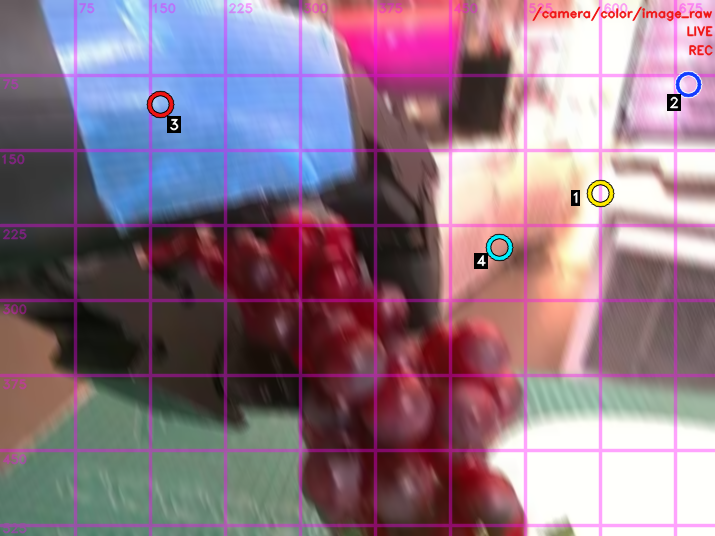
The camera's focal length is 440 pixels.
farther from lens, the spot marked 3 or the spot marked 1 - The spot marked 1.
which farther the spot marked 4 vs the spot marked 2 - The spot marked 4.
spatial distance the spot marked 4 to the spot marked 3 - 265.0 centimetres.
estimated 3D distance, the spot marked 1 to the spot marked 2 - 35.1 centimetres.
